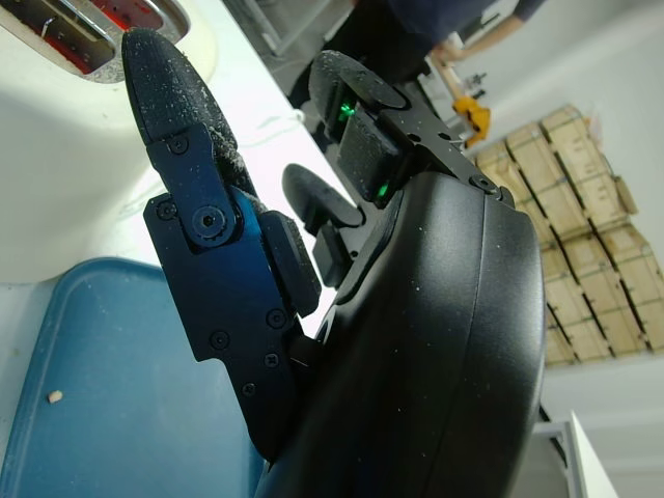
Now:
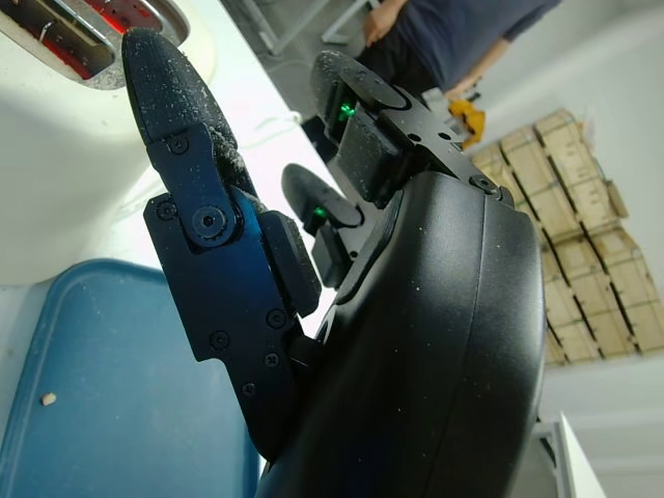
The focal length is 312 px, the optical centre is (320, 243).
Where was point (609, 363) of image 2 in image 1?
[620, 362]
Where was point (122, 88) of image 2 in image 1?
[123, 84]
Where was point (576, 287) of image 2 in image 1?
[585, 285]
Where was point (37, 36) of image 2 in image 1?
[39, 32]
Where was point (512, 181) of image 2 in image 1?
[518, 178]
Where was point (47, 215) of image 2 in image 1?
[50, 212]
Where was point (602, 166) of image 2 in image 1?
[610, 162]
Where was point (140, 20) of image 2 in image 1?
[141, 16]
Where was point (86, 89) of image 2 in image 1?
[87, 83]
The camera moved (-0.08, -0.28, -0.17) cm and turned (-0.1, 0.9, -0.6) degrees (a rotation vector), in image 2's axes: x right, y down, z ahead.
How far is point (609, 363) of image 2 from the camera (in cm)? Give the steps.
In image 1: (620, 362)
Lens distortion: too large to triangulate
Estimated depth ≈ 294.6 cm
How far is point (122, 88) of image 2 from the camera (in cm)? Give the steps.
In image 1: (123, 84)
Lens distortion: small
With the camera's turn undone = (123, 84) rotated by (0.1, -0.9, 0.6) degrees = (118, 80)
Disparity in y = 80 − 88 = -8 px, too small to triangulate
Estimated depth ≈ 11.2 cm
